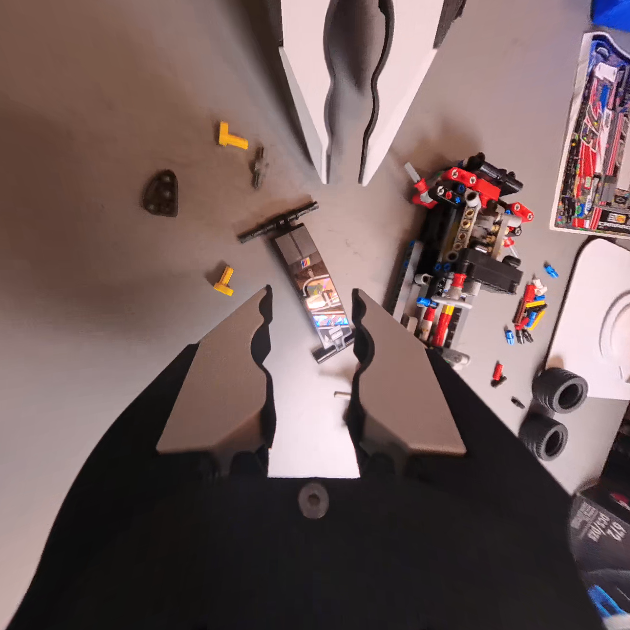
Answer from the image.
- By how much does the camera's distance to the surface at x=615, y=331 exceed its distance to the surface at x=304, y=197? Round it.
- 12cm
- Tell me: the surface at x=230, y=349 or the surface at x=497, y=215, which is nearer the camera?
- the surface at x=230, y=349
- Camera distance of the surface at x=589, y=400? Round it.
- 32cm
- how far away is the surface at x=297, y=365 from the surface at x=497, y=215
Round it.
- 18cm
- The surface at x=230, y=349 and the surface at x=615, y=331: distance? Round it.
- 42cm
- How far away does the surface at x=533, y=32 sit from the point where this was shot? Round it.
- 21cm
- Let me know the depth of the surface at x=297, y=365. Round it.
- 19cm
- Find the distance between the surface at x=533, y=32 and the surface at x=304, y=197. Round it.
- 24cm
